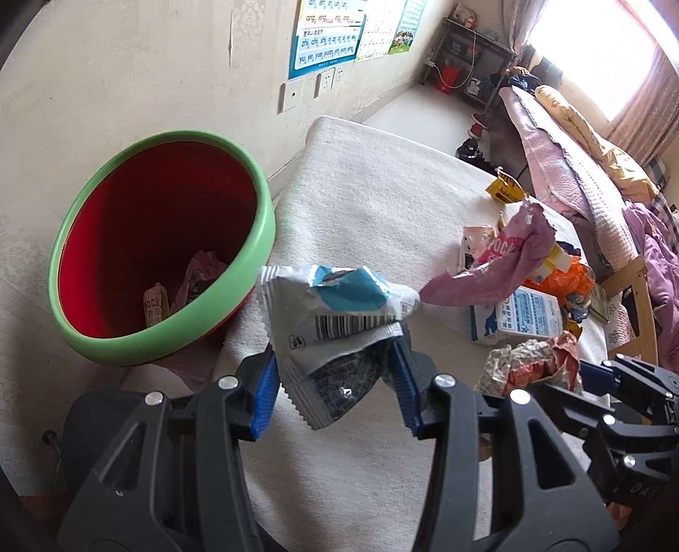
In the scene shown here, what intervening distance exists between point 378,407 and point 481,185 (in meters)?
0.337

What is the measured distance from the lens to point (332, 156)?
29.2cm

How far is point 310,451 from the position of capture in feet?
0.469

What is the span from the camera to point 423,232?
0.260m

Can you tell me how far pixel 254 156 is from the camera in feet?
2.022

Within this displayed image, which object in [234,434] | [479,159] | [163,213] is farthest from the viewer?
[479,159]

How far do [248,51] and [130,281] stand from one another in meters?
0.458

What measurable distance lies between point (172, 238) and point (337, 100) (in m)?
0.809

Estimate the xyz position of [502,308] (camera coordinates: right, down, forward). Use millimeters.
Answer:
(138, 35, 186)

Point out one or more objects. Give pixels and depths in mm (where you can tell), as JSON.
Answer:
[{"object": "bed", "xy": [564, 140]}, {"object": "bin", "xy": [183, 292], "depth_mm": 343}]

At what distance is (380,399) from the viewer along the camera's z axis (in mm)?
171

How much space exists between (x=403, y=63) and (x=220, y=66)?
1390mm

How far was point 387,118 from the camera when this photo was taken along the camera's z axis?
4.205ft

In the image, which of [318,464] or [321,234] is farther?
[321,234]

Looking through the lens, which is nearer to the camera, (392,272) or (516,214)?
(516,214)

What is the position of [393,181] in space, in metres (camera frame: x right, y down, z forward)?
(0.065, -0.099, 0.289)

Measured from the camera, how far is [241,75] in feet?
1.278

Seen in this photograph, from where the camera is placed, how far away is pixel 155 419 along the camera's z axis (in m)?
0.053
